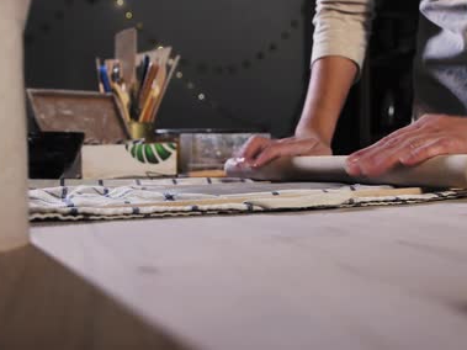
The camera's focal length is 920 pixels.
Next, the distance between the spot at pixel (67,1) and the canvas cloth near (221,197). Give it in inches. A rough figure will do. 57in
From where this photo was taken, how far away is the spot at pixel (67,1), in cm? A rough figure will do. 222cm
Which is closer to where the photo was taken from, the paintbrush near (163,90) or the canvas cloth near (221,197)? the canvas cloth
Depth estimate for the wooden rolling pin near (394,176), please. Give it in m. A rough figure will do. 1.02m
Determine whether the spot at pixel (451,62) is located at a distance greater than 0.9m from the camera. yes
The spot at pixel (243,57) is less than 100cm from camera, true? no
